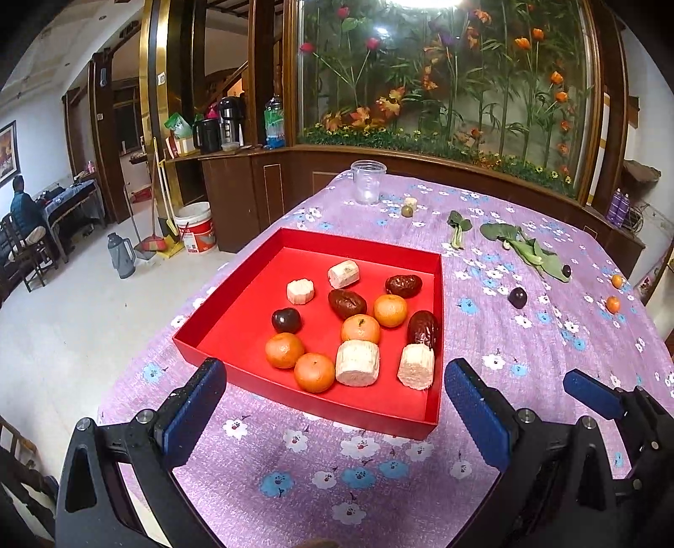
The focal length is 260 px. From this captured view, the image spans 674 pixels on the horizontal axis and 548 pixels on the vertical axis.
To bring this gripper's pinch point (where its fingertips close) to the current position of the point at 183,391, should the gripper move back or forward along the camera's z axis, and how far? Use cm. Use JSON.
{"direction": "back", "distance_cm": 5.6}

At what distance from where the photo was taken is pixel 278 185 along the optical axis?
1505 mm

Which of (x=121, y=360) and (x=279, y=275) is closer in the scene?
(x=279, y=275)

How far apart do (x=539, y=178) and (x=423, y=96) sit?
2.586 feet

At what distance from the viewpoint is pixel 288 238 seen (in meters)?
0.375

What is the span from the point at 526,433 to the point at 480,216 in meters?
0.597

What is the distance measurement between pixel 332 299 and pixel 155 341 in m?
0.204

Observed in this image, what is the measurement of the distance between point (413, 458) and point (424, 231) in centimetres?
38.5

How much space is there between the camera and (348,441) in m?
0.174

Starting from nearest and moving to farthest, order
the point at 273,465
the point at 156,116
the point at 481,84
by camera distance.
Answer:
the point at 273,465 < the point at 481,84 < the point at 156,116

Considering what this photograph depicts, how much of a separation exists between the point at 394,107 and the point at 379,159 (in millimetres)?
313

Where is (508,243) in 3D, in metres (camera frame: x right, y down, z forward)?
(0.341, -0.081, 0.427)

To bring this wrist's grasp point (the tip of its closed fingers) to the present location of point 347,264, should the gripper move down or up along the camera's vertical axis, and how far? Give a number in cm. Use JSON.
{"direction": "up", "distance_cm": 5.7}

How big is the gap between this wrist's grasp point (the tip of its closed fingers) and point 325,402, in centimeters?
6.5

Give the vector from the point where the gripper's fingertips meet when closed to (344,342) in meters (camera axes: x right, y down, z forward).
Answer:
(0.008, 0.015, 0.086)

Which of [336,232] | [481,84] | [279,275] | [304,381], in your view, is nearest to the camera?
[304,381]

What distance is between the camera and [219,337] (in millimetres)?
246

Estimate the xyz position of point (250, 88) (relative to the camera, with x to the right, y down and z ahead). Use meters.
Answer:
(-0.522, -1.189, 1.182)

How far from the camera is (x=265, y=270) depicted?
33.5cm

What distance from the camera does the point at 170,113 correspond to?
1325mm

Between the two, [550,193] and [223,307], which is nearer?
[223,307]

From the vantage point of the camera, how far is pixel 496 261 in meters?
0.375

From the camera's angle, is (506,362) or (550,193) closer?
(506,362)

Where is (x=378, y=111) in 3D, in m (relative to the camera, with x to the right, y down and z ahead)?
(0.224, -0.921, 1.156)

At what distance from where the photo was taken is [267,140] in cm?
135.6

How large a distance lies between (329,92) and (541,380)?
157.6 cm

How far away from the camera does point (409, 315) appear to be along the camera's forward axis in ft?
0.926
